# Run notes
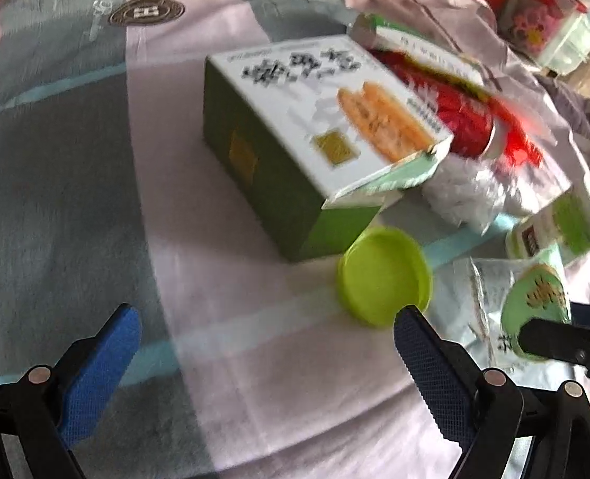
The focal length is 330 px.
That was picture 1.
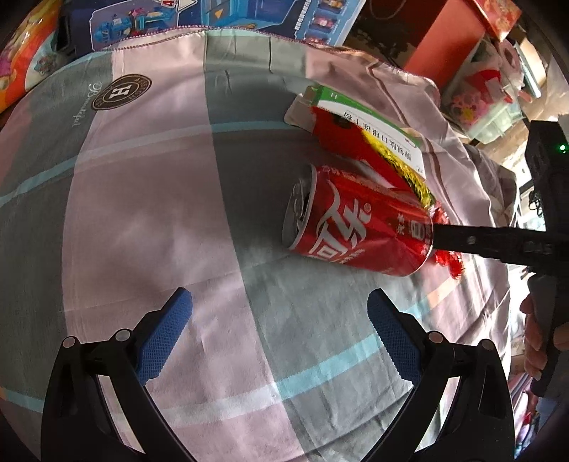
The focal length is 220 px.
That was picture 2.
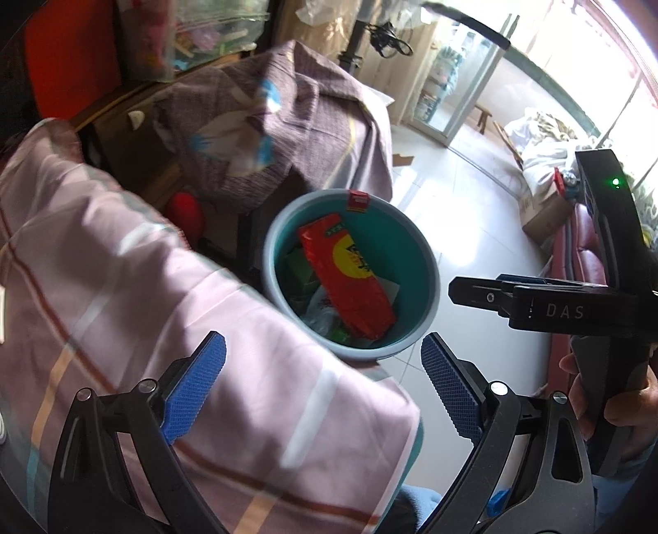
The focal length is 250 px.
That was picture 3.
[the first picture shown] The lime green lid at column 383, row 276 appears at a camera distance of 17.7 cm.
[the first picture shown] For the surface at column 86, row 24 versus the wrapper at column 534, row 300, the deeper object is the surface at column 86, row 24.
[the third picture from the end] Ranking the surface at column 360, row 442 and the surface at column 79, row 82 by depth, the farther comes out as the surface at column 79, row 82.
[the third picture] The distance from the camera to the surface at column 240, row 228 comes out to 57.3 cm.
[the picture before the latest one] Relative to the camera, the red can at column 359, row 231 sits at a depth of 11.0 cm.
